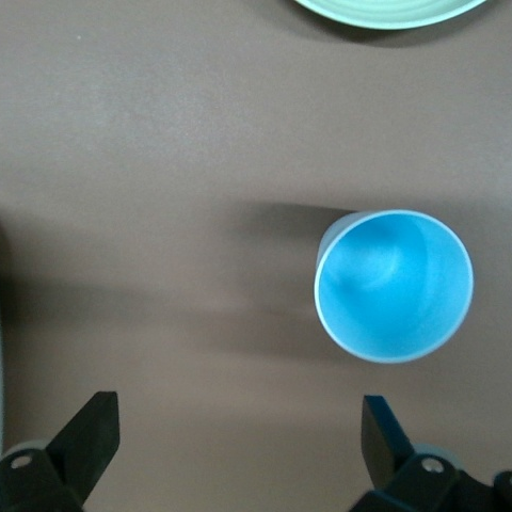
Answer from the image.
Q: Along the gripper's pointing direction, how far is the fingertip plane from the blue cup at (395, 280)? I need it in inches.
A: 4.5 inches forward.
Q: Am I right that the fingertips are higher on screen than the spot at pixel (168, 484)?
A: Yes.
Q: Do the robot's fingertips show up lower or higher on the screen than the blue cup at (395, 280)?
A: The robot's fingertips are lower in the frame.
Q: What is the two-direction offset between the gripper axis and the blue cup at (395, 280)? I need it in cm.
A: The sideways and vertical offset from the gripper's axis to the blue cup at (395, 280) is 9.6 centimetres right and 3.9 centimetres up.
